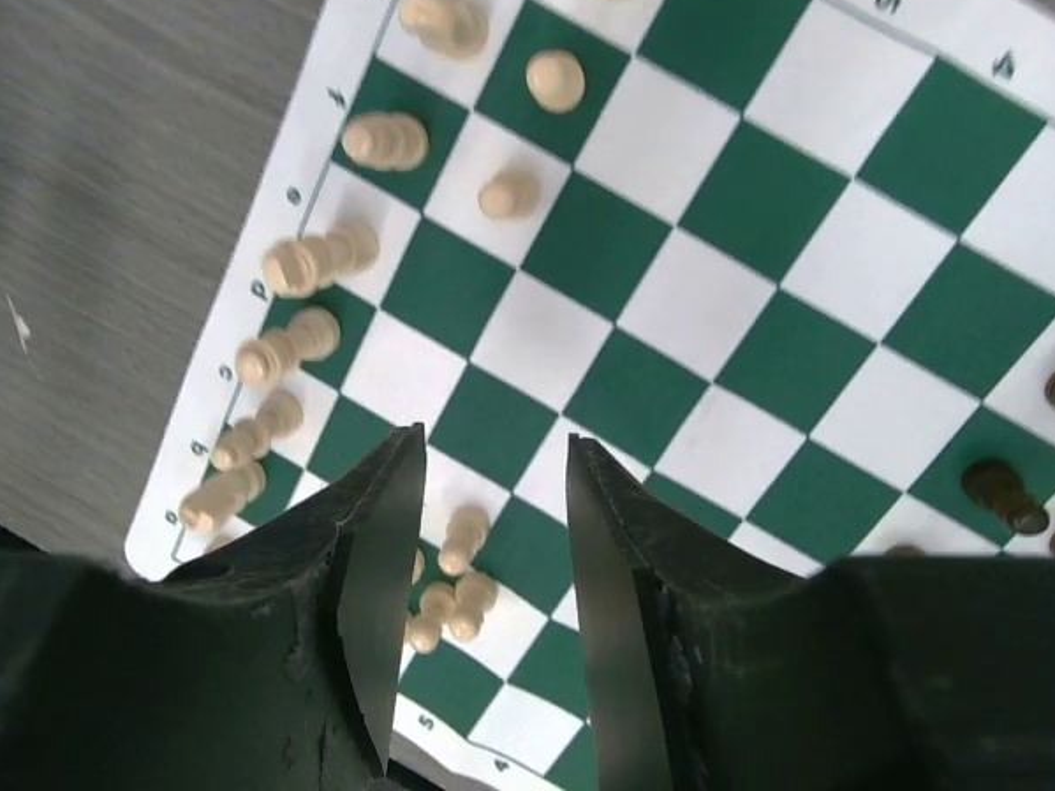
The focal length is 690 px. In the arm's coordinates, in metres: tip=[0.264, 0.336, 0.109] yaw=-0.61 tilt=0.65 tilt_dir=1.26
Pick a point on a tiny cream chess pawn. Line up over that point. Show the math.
Tiny cream chess pawn: at (268, 358)
Where the gripper would land: (554, 355)
Gap right in the image ≈ -0.079 m
Gap up in the image ≈ 0.005 m
Image right, in the arm's axes = (cos(yaw), sin(yaw)) = (cos(-0.61), sin(-0.61)) = (0.820, -0.573)
Image up, in the arm's axes = (-sin(yaw), cos(yaw)) = (0.573, 0.820)
Move = gap right × image right + gap up × image up = -0.079 × (0.820, -0.573) + 0.005 × (0.573, 0.820) = (-0.062, 0.049) m
New position = tip + move = (0.264, 0.336) + (-0.062, 0.049) = (0.202, 0.385) m
Length of the move = √((-0.062)² + 0.049²) = 0.079 m
Lined up before moving (within 0.02 m)? 0.079 ≥ 0.02, so no
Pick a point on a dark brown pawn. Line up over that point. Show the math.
Dark brown pawn: at (992, 483)
Where the gripper would land: (554, 355)
Gap right in the image ≈ 0.137 m
Gap up in the image ≈ -0.031 m
Image right, in the arm's axes = (cos(yaw), sin(yaw)) = (cos(-0.61), sin(-0.61)) = (0.820, -0.573)
Image up, in the arm's axes = (-sin(yaw), cos(yaw)) = (0.573, 0.820)
Move = gap right × image right + gap up × image up = 0.137 × (0.820, -0.573) + (-0.031) × (0.573, 0.820) = (0.095, -0.104) m
New position = tip + move = (0.264, 0.336) + (0.095, -0.104) = (0.359, 0.232) m
Length of the move = √(0.095² + (-0.104)²) = 0.141 m
Lined up before moving (within 0.02 m)? 0.141 ≥ 0.02, so no
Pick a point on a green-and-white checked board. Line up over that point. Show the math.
Green-and-white checked board: at (781, 280)
Where the gripper would land: (554, 355)
Gap right in the image ≈ 0.070 m
Gap up in the image ≈ 0.028 m
Image right, in the arm's axes = (cos(yaw), sin(yaw)) = (cos(-0.61), sin(-0.61)) = (0.820, -0.573)
Image up, in the arm's axes = (-sin(yaw), cos(yaw)) = (0.573, 0.820)
Move = gap right × image right + gap up × image up = 0.070 × (0.820, -0.573) + 0.028 × (0.573, 0.820) = (0.073, -0.017) m
New position = tip + move = (0.264, 0.336) + (0.073, -0.017) = (0.337, 0.319) m
Length of the move = √(0.073² + (-0.017)²) = 0.075 m
Lined up before moving (within 0.02 m)? 0.075 ≥ 0.02, so no
